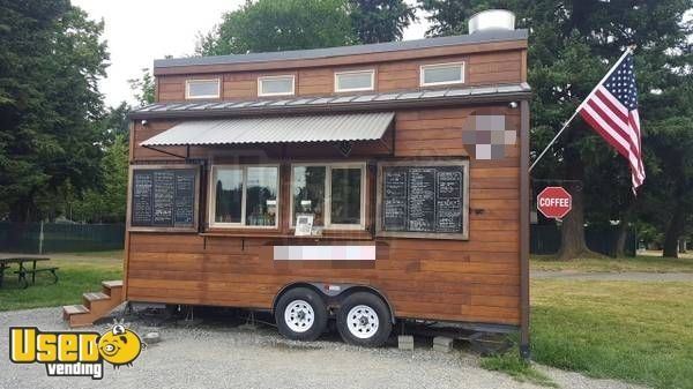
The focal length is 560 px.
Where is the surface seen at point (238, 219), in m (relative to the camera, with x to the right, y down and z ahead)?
(-1.69, 0.40, 8.77)

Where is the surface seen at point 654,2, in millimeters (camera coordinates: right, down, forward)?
(12881, -8023, 23375)

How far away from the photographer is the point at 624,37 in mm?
24453

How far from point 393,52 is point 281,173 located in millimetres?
2625

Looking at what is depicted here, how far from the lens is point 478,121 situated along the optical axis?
781cm

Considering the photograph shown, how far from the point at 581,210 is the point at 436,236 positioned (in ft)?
65.8

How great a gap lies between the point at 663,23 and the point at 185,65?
21.3m

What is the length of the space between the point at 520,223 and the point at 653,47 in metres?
19.6

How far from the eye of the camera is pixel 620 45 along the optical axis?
81.2 feet

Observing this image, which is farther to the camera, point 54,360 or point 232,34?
point 232,34

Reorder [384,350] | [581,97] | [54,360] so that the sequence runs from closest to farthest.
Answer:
1. [54,360]
2. [384,350]
3. [581,97]

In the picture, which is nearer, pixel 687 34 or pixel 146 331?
pixel 146 331

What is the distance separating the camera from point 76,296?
41.0ft

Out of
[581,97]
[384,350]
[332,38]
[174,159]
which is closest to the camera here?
[384,350]

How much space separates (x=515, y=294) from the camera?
7430 millimetres

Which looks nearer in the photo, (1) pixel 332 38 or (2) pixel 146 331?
(2) pixel 146 331

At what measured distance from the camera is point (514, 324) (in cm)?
739

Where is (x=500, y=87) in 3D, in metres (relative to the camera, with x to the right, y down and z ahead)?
(2.22, -1.55, 8.04)

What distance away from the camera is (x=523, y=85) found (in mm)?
7848

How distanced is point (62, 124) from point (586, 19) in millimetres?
21548

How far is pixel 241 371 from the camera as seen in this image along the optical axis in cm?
652

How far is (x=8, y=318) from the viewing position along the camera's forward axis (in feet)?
31.9

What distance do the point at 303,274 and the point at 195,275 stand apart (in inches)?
72.1
